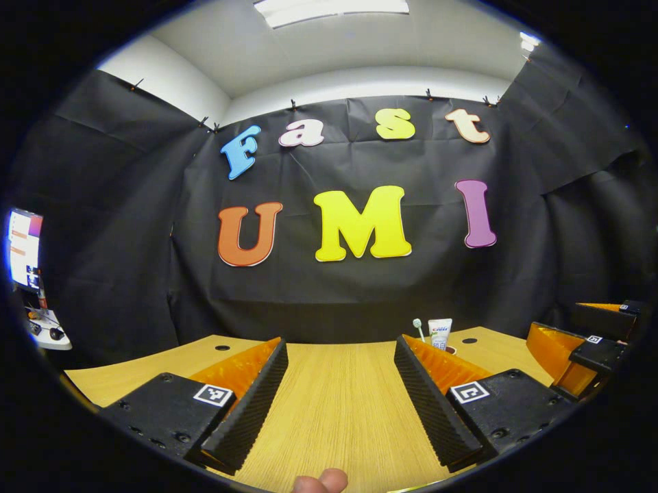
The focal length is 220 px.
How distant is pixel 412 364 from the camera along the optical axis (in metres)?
0.093

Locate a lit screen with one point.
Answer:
[24, 246]

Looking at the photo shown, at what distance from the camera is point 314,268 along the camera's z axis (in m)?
0.728

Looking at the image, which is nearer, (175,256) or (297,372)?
(297,372)

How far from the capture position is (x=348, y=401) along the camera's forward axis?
33.5 centimetres

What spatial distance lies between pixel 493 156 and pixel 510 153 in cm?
10.1

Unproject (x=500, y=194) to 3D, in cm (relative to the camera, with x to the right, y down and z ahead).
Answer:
(65.0, -23.2, 62.7)

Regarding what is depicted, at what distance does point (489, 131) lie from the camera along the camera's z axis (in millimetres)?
629

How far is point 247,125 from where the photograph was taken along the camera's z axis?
2.970ft

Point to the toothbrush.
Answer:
(417, 325)

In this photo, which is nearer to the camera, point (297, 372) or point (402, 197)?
point (297, 372)

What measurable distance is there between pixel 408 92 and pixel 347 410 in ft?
4.431

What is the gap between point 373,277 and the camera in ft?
2.238

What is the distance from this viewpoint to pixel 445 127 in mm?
696

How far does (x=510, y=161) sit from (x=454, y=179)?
0.309 m

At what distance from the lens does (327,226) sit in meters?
0.730

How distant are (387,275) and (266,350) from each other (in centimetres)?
60.2

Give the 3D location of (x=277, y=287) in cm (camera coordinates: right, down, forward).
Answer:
(-17.9, 16.0, 73.7)
